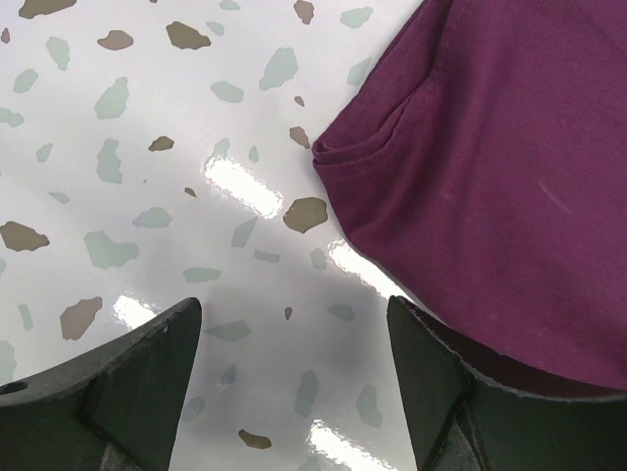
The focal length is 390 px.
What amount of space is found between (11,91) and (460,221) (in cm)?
19.2

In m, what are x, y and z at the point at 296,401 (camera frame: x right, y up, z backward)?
(-0.007, -0.068, -0.160)

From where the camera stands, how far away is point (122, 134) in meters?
0.16

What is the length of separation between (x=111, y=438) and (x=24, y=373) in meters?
0.10

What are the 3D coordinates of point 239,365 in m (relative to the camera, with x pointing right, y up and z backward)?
(-0.030, -0.053, -0.159)

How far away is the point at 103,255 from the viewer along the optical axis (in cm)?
15.9

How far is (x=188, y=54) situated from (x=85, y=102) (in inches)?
1.84

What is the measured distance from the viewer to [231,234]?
0.16 meters

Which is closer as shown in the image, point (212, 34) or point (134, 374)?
point (134, 374)

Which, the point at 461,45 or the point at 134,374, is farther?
the point at 461,45

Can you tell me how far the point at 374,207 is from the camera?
0.526 feet

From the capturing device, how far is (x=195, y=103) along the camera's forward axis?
16.5 centimetres

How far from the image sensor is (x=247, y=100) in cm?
16.6

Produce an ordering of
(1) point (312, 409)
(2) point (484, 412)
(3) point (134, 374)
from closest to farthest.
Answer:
(2) point (484, 412), (3) point (134, 374), (1) point (312, 409)

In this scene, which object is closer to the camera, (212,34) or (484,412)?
(484,412)

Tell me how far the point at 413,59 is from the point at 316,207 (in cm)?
7.4

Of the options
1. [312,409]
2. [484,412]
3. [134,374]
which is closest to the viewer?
[484,412]

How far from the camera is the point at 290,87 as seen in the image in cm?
16.8

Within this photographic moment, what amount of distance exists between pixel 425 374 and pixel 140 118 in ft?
0.48

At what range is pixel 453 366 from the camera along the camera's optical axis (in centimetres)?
8.4

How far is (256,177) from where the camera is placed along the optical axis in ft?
0.54

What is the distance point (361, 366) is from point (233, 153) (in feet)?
0.34

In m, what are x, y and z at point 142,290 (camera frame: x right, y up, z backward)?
(-0.069, -0.022, -0.159)
